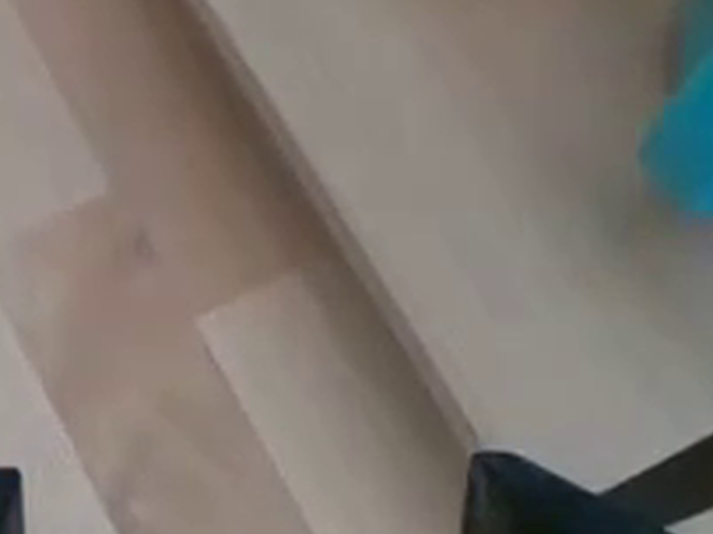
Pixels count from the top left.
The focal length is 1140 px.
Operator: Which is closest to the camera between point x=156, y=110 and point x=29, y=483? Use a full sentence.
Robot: Between point x=29, y=483 and point x=156, y=110, the nearer to the camera turns out to be point x=29, y=483.
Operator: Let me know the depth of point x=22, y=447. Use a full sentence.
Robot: The camera sees point x=22, y=447 at a depth of 11.9 inches.
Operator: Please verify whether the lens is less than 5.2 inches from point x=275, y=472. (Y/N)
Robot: N
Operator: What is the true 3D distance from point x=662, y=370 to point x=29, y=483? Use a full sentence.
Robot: Point x=29, y=483 lies at a distance from point x=662, y=370 of about 6.5 inches.
